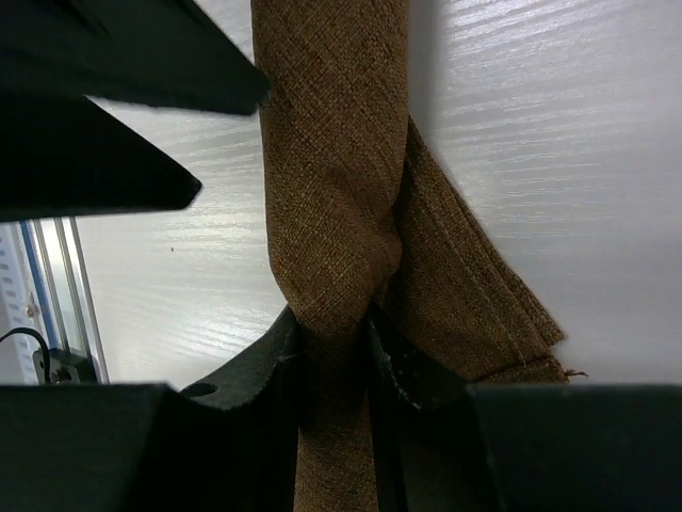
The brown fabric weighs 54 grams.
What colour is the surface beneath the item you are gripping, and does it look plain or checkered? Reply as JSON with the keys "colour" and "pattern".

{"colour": "white", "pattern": "plain"}

Estimate how far from the lens the napkin at (x=330, y=160) is. (Unit: millimetres) Number only.

114

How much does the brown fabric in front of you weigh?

The brown fabric weighs 54 grams.

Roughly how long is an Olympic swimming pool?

An Olympic swimming pool is 50 metres long.

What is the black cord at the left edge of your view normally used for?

A cord like that is normally used to carry electrical power or signals.

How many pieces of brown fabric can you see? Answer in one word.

One

